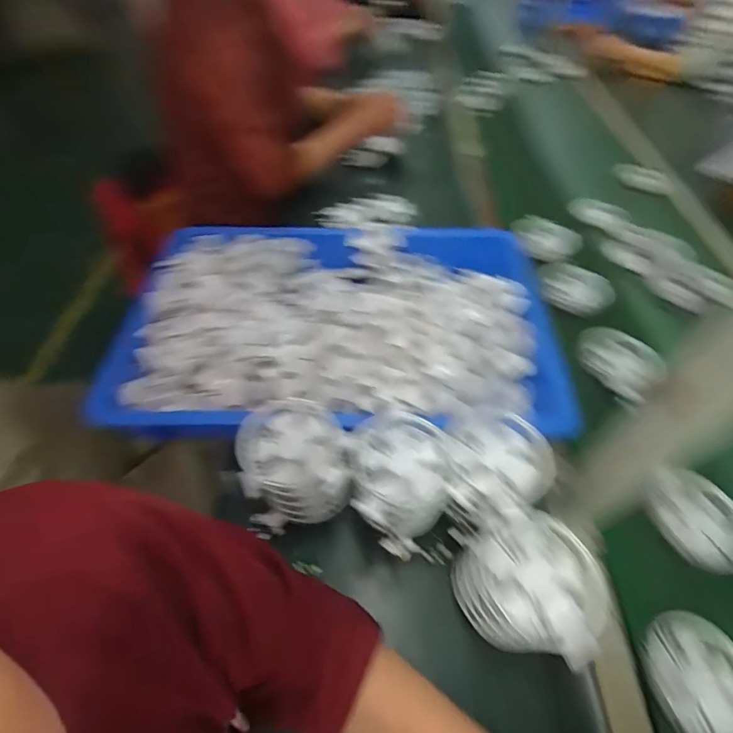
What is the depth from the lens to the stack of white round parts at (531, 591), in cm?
35.9
